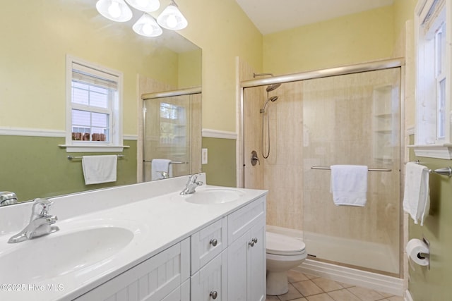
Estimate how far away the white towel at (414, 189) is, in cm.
119.7
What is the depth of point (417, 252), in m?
1.275
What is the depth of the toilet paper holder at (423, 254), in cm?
127.4
